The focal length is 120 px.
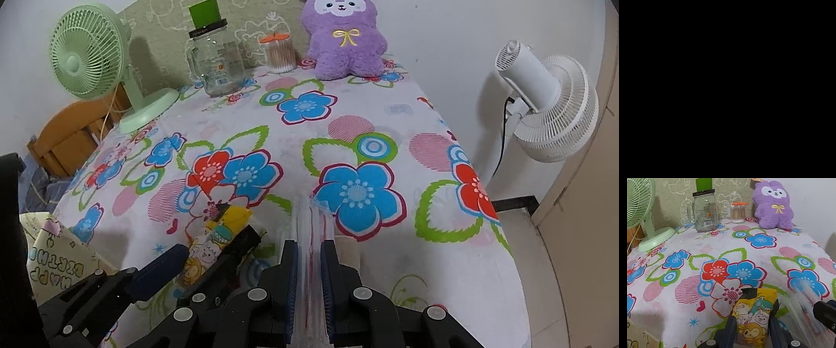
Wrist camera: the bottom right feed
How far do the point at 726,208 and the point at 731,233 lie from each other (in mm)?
193

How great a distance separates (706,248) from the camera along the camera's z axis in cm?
30.3

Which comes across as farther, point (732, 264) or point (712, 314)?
point (732, 264)

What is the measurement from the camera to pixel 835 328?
55 millimetres

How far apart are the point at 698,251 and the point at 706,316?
0.603ft

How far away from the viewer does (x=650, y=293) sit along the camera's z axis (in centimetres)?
19.7

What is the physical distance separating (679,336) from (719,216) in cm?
48.3

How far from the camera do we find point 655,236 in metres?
0.406

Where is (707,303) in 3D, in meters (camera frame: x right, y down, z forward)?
(-0.036, 0.057, 0.169)

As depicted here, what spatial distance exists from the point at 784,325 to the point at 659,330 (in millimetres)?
176

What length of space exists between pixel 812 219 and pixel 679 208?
62.3 centimetres

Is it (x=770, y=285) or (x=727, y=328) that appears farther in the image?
(x=770, y=285)

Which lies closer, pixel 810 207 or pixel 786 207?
pixel 786 207

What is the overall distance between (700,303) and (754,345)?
4.07 inches

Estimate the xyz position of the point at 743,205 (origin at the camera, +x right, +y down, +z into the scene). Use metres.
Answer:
(0.035, -0.204, 0.402)

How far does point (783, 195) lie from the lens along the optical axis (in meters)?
0.363

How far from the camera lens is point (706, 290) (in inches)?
7.43

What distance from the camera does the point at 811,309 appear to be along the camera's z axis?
0.138 meters

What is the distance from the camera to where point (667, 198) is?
1.454 ft

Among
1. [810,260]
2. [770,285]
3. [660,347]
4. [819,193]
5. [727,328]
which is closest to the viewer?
[727,328]

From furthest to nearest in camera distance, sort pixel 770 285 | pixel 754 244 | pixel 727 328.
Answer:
pixel 754 244, pixel 770 285, pixel 727 328

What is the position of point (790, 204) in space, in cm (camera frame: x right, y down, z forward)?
(24.4, -27.5, 46.6)

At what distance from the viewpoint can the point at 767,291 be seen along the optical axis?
5.20 inches
